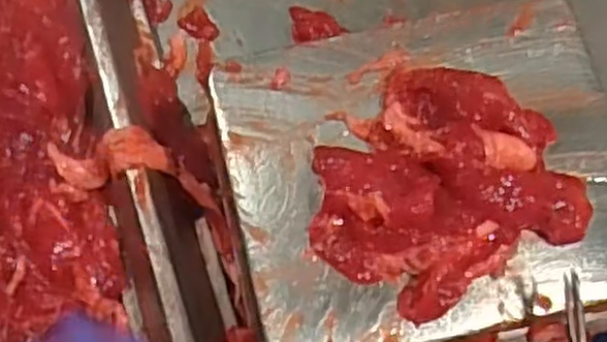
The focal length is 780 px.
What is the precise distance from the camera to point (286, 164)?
439 mm

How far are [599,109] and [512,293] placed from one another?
4.96 inches

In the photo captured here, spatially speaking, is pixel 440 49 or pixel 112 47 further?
pixel 112 47

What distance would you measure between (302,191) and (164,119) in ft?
0.546

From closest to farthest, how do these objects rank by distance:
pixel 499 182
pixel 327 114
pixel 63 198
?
1. pixel 499 182
2. pixel 327 114
3. pixel 63 198

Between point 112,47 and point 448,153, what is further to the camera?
point 112,47

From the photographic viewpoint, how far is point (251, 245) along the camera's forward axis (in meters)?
0.422

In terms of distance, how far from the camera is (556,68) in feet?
1.513

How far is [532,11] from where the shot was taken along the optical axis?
47.5 centimetres

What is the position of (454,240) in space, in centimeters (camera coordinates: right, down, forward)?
(7.9, 3.6, 40.7)

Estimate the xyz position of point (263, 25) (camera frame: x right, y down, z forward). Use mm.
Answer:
(-32, -116, 621)

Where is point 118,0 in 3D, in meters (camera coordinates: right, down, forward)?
(-0.140, -0.129, 0.591)

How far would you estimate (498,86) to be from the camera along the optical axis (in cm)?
44.3

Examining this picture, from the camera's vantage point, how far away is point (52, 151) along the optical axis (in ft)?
1.711

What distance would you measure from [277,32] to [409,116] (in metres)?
0.211

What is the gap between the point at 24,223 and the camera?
519 mm

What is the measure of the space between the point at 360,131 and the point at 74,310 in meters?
0.225

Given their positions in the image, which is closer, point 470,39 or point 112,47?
point 470,39

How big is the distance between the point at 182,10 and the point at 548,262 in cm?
35.5

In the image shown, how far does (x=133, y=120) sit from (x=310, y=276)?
190 mm

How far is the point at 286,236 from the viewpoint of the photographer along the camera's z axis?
16.65 inches

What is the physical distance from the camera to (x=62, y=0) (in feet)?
1.818

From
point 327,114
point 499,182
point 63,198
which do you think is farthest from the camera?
point 63,198
